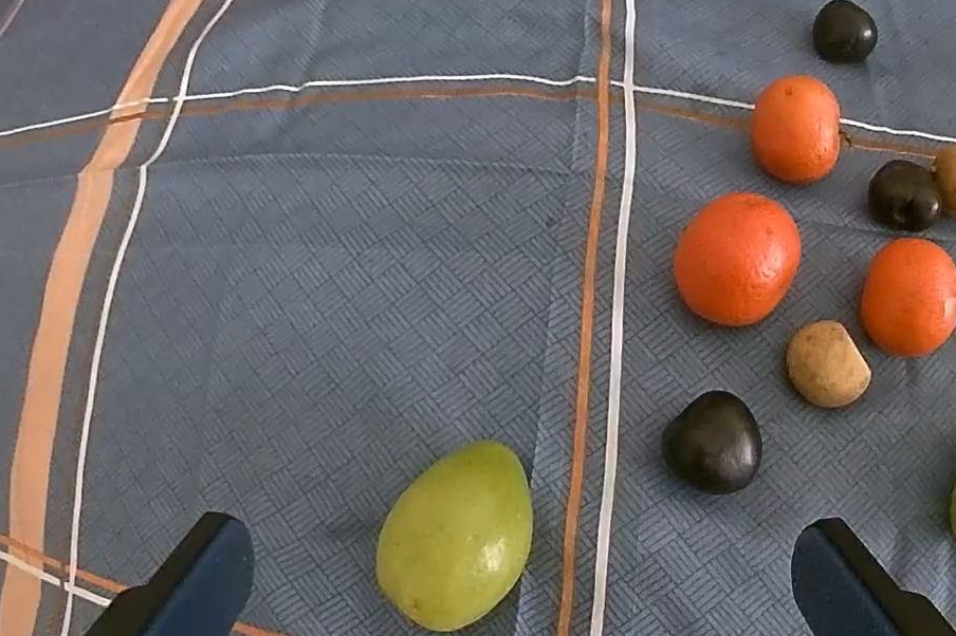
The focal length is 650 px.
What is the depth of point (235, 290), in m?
0.215
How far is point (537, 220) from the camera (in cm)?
20.8
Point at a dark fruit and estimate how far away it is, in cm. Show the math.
Position in the image: (714, 444)
Opposite edges: (682, 480), (750, 412)
Apparent span = √((750 - 682)² + (480 - 412)²) = 96 px
Actual span ≈ 2.6 cm
Depth = focal length · actual span / apparent span = 650 · 2.6 / 96 = 17.6 cm
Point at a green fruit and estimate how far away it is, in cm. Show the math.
Position in the image: (455, 535)
Opposite edges: (409, 485), (511, 587)
Apparent span = √((511 - 409)² + (587 - 485)²) = 144 px
Actual span ≈ 3.6 cm
Depth = focal length · actual span / apparent span = 650 · 3.6 / 144 = 16.2 cm
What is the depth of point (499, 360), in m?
0.195
